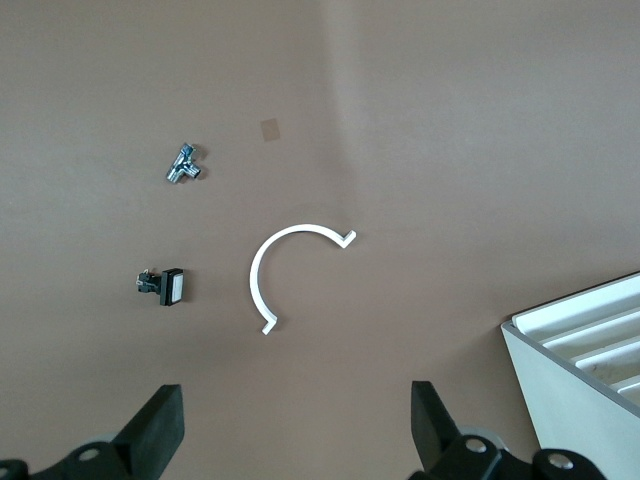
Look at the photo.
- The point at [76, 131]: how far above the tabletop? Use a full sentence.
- Measured up from the tabletop, the point at [76, 131] is at 0.0cm.
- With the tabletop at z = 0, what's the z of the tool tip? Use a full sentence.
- The fingertips are 42.1cm off the tabletop.
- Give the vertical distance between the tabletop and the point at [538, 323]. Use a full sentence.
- Relative to the tabletop, the height of the point at [538, 323] is 2.2cm.
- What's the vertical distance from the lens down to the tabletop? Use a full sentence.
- The camera is 57.7cm above the tabletop.
